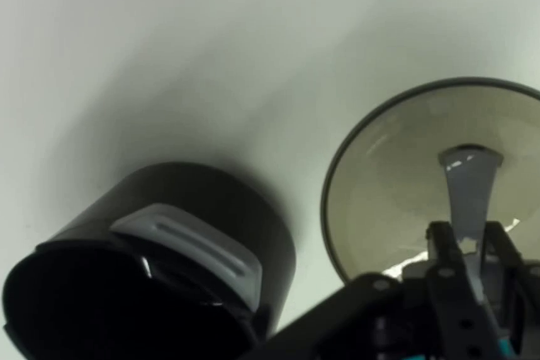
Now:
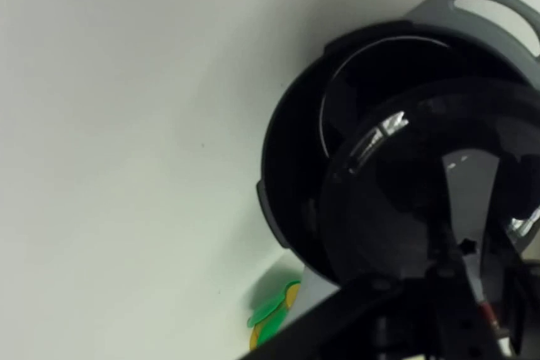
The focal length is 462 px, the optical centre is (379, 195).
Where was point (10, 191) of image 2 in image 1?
out of view
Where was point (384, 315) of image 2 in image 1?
on the gripper
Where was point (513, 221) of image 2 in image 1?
moved
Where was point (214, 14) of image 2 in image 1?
[29, 120]
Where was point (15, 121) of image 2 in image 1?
out of view
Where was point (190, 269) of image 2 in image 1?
hidden
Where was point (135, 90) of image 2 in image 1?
out of view
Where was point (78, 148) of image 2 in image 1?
out of view
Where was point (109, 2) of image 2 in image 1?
out of view
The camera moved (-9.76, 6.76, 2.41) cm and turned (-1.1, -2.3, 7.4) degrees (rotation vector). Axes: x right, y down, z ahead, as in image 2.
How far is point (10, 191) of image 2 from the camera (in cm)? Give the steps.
In image 1: out of view, so can't triangulate
Estimated depth ≈ 28.3 cm
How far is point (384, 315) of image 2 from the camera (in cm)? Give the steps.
In image 1: it moves with the camera, so can't triangulate
Estimated depth ≈ 11.5 cm
